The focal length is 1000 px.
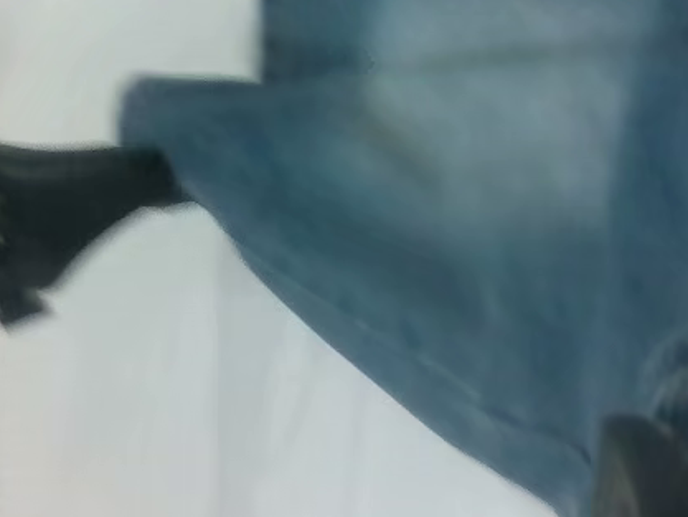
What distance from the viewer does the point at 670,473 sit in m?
0.11

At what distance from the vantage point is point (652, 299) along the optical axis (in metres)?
0.32

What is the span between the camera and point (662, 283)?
0.32 m

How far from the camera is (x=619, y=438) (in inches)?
4.80

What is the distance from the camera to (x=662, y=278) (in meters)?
0.32

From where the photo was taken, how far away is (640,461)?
0.12 metres
